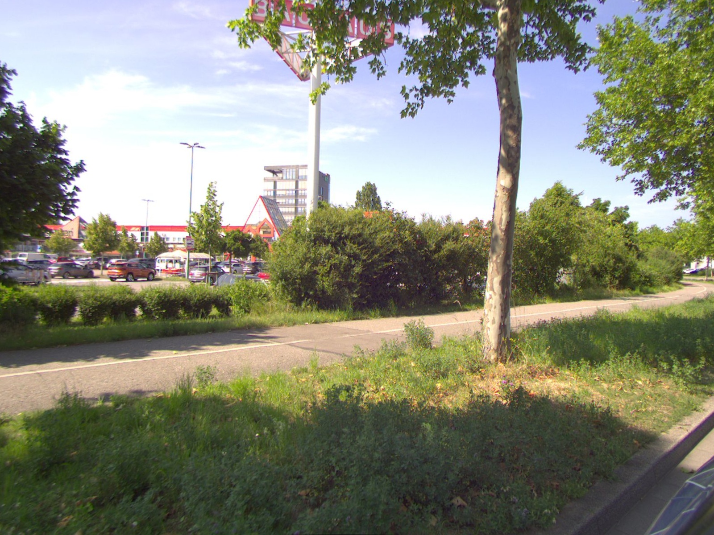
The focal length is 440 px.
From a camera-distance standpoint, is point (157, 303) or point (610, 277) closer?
point (157, 303)

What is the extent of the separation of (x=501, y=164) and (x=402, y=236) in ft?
29.0

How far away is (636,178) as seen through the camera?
17.3 m

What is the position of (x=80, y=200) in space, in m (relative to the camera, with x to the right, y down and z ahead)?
(-5.56, -1.30, 8.76)

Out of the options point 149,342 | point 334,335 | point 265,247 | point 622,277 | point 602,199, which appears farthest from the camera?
point 602,199

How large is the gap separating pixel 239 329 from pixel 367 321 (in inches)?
130

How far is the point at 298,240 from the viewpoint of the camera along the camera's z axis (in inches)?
502

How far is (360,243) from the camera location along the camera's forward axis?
13.0 meters

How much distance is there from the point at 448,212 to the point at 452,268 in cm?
205

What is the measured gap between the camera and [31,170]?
812 centimetres

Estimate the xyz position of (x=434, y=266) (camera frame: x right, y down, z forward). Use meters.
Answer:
(2.74, -0.03, 15.70)

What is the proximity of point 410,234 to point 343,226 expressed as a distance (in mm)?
4224

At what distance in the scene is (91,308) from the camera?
12570 millimetres

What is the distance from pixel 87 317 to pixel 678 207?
33.1 meters

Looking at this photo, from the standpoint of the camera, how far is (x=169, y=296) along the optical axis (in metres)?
14.2

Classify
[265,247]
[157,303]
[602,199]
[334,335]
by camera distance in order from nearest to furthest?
[334,335]
[265,247]
[157,303]
[602,199]

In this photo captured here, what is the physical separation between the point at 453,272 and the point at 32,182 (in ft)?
41.3

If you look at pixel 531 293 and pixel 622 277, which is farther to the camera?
pixel 622 277

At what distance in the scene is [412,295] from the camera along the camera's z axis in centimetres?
1678

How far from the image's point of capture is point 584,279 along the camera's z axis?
26840 mm

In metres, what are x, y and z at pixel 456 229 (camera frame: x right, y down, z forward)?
(3.59, -1.32, 16.10)

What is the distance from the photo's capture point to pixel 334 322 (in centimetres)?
1111

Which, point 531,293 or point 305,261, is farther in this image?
point 531,293
